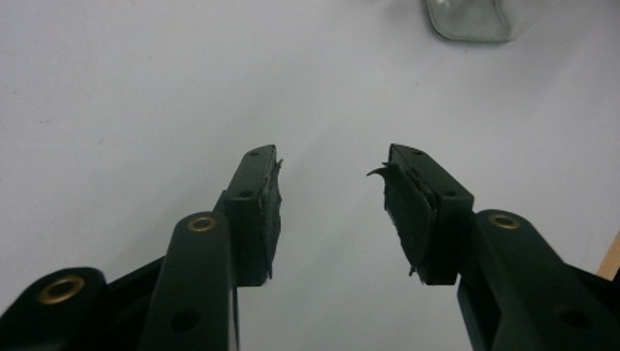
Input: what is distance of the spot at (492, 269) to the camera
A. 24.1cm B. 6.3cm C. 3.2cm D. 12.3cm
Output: B
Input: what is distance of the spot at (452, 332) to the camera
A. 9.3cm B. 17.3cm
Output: B
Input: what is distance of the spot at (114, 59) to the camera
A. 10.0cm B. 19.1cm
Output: B
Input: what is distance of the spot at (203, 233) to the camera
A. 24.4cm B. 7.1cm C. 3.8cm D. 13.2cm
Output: B
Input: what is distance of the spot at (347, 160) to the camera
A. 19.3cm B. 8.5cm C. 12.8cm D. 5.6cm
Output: A
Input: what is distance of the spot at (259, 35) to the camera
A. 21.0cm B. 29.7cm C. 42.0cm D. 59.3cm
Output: A
